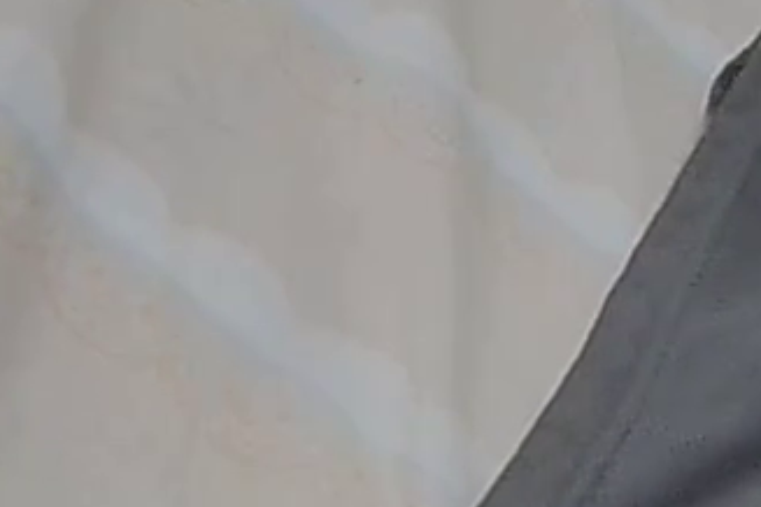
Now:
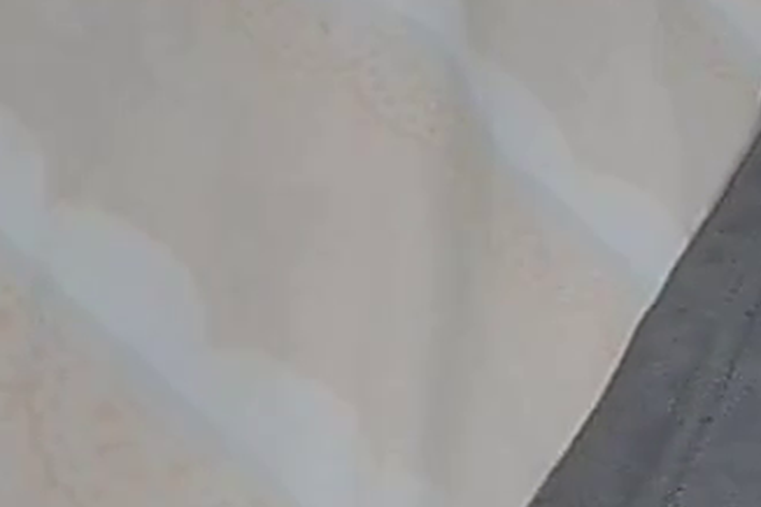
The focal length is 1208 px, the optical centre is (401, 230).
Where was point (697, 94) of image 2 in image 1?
[649, 111]
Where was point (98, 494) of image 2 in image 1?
[228, 431]
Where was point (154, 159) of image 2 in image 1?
[243, 191]
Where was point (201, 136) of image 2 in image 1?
[274, 171]
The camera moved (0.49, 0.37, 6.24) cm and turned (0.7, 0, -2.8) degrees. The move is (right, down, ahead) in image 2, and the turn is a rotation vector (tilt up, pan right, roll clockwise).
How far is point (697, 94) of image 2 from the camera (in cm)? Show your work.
Same point in image 1: (649, 111)
Lens distortion: small
Without the rotation = (649, 111) rotated by (-0.7, 0, 2.8) degrees = (654, 138)
Parallax in y = 138 − 94 = 44 px
Pixels from centre = 138 − 230 = -92 px
Depth = (focal length × move down − pixels from centre × move ahead) ÷ parallax = (1208 × 0.37 − (-92) × 6.24) ÷ 44 = (446.96 − (-574.08)) ÷ 44 = 1021.04 ÷ 44 = 23.2 cm
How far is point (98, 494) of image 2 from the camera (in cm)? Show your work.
Same point in image 1: (228, 431)
Lens distortion: small
Without the rotation = (228, 431) rotated by (-0.7, 0, 2.8) degrees = (218, 437)
Parallax in x = 218 − 98 = 120 px
Pixels from centre = 218 − 401 = -183 px
Depth = (focal length × move right − pixels from centre × move ahead) ÷ parallax = (1208 × 0.49 − (-183) × 6.24) ÷ 120 = (591.92 − (-1141.92)) ÷ 120 = 1733.84 ÷ 120 = 14.4 cm
